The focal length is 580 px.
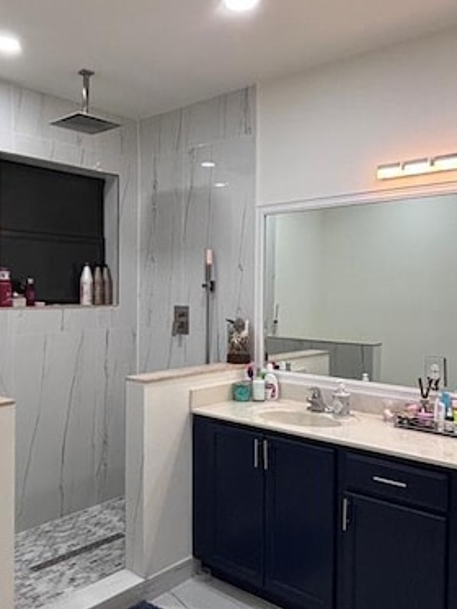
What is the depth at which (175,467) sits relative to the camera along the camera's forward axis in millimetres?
2872

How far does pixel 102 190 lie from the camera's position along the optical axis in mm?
4068

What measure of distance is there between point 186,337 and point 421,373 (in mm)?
1538

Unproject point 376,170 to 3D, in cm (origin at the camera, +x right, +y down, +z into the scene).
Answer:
(72, -67, 290)

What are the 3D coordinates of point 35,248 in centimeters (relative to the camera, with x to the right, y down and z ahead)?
(-127, -37, 370)

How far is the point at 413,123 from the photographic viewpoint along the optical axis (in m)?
2.77

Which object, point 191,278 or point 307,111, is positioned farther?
point 191,278

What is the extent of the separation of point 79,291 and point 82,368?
0.55 meters

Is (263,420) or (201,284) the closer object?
(263,420)

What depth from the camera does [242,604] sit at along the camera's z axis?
107 inches

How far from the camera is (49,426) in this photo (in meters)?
3.53

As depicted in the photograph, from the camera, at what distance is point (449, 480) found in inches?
83.3

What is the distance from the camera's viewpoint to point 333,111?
9.98 ft

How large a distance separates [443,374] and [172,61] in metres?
2.05

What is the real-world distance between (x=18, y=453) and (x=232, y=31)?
260 cm

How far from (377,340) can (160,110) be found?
208 cm

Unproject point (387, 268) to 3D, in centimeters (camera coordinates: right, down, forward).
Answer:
(77, -18, 288)

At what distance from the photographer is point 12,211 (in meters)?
3.56

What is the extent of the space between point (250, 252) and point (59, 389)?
58.2 inches

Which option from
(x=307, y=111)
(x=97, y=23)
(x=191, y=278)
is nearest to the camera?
(x=97, y=23)

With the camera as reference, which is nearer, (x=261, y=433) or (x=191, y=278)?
(x=261, y=433)

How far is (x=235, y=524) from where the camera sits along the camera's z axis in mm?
2762

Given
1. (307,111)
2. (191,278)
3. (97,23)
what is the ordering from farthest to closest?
(191,278) → (307,111) → (97,23)
